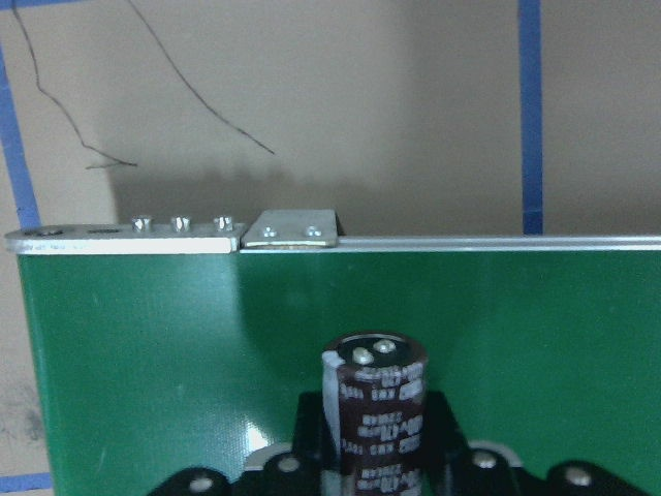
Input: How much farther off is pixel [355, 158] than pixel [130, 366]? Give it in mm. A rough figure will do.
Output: 55 mm
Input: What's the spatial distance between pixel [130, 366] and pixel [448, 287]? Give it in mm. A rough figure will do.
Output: 118 mm
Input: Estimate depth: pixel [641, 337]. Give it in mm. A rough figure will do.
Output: 173 mm
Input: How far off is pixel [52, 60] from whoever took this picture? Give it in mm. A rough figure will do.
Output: 219 mm
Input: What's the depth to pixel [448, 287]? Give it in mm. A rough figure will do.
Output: 169 mm
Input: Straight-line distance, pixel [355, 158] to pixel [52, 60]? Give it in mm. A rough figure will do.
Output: 147 mm
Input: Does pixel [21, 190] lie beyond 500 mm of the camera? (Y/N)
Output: N
